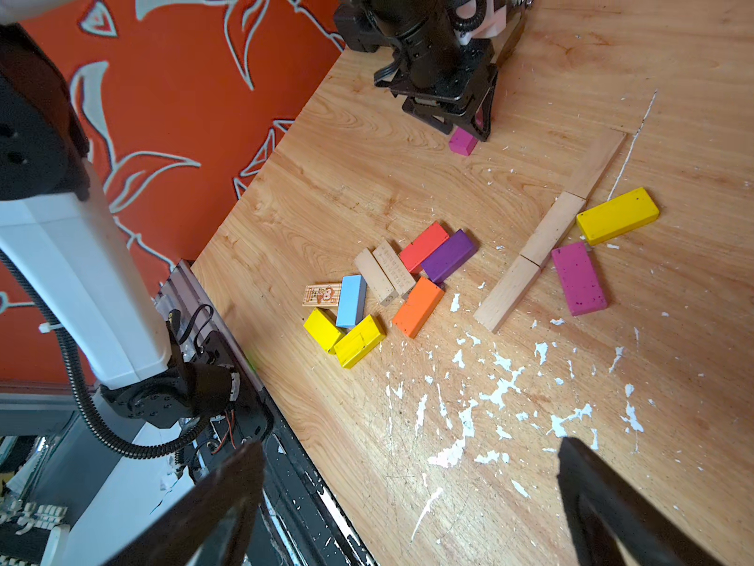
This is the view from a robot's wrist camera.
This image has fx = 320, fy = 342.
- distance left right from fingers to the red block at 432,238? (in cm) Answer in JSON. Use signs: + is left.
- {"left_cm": -2.1}
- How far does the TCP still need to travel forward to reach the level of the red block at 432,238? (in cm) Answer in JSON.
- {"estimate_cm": 28.5}
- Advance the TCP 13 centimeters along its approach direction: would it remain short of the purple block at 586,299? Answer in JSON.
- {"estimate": true}
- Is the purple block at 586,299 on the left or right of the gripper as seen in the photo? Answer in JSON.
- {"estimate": "right"}
